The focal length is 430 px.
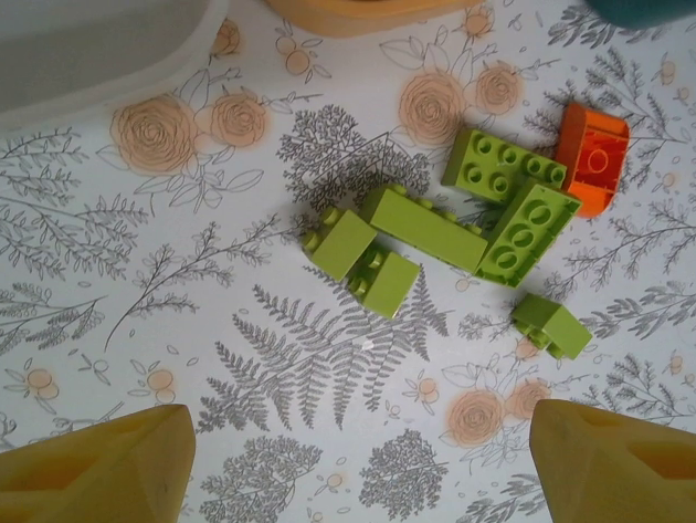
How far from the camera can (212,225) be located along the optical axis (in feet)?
0.74

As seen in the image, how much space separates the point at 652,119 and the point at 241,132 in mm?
256

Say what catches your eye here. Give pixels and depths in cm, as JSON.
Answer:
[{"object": "orange brick", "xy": [593, 158], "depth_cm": 24.6}]

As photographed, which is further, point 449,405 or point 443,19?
point 449,405

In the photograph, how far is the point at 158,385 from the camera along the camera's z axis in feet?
0.77

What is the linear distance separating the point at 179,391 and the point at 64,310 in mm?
72

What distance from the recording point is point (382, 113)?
23.6 cm

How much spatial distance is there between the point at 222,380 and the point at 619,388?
0.27m

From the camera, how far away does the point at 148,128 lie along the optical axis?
0.21 metres

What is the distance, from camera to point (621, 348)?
29.5 centimetres

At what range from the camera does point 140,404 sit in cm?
23.3

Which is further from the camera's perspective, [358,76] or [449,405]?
[449,405]

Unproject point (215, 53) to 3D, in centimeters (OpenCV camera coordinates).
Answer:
(-6.6, -10.3, 21.4)

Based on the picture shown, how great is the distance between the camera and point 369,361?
25.7 cm

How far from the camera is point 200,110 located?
8.53 inches

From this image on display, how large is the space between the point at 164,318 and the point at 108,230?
0.173ft

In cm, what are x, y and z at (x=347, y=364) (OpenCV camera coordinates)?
(0.0, 6.1, 25.4)
